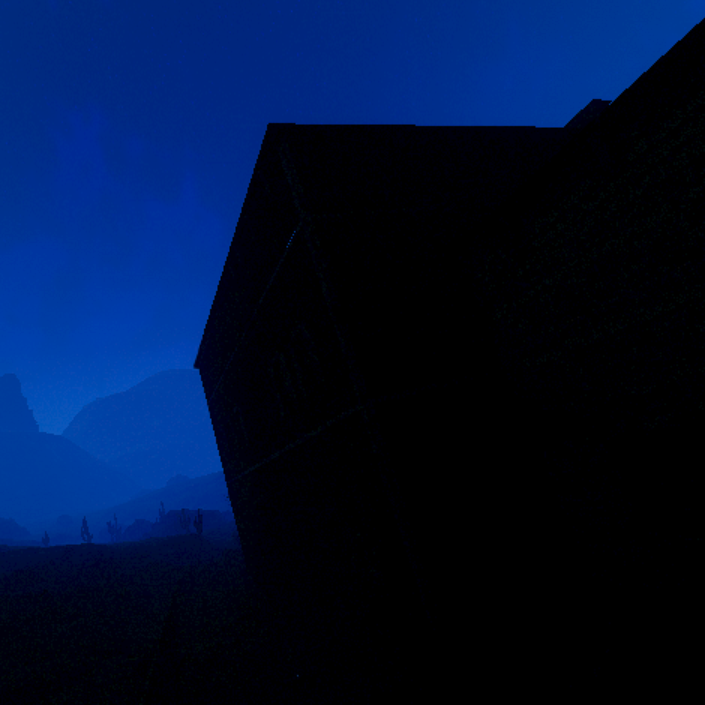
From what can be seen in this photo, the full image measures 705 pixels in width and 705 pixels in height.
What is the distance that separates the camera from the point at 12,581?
2805cm

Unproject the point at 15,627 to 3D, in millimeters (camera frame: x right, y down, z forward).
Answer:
(-13353, 10625, 17029)

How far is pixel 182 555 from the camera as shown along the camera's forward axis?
138ft

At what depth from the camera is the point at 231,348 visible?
17.0 m

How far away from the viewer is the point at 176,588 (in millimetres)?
23000

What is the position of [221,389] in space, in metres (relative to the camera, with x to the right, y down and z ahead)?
(-6.06, 1.58, 19.90)

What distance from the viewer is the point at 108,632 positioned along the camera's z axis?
1893 centimetres

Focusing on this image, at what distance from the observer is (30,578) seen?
95.4ft

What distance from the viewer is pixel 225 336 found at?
17.6 metres

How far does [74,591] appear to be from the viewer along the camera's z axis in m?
22.8

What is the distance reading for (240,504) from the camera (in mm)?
20418

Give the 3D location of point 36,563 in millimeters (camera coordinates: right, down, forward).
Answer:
(-27090, 17566, 37008)

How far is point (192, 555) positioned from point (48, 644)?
1090 inches
